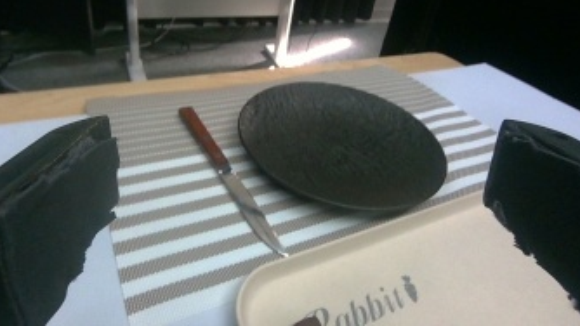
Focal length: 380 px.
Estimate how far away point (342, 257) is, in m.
0.278
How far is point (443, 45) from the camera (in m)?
1.521
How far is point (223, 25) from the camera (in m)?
2.374
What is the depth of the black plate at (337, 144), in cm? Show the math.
Physical size ≈ 20.2 cm
Edge pixels: (238, 120), (446, 172)
Size in pixels = sqrt((446 - 238)^2 + (172 - 120)^2) = 214 px
Depth = focal length * physical size / size in pixels = 380 * 20.2 / 214 = 35.9 cm
